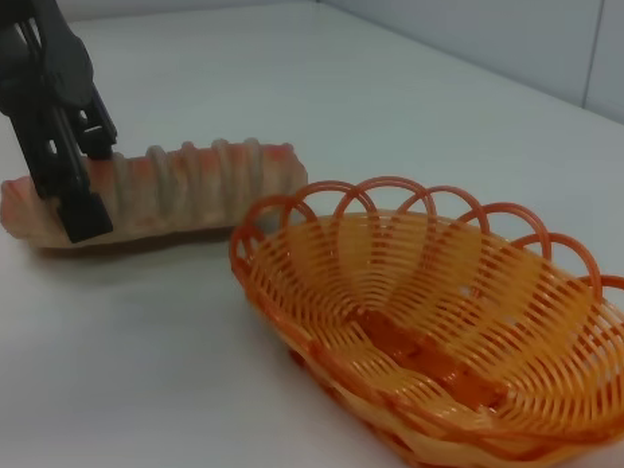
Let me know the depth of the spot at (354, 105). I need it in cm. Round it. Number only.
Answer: 62
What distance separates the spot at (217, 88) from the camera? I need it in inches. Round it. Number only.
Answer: 26
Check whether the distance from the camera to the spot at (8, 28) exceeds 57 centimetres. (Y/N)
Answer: N
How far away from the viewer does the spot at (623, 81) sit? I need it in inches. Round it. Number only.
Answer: 23
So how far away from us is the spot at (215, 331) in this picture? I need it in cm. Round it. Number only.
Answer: 34
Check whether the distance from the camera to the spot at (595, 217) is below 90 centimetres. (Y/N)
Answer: Y
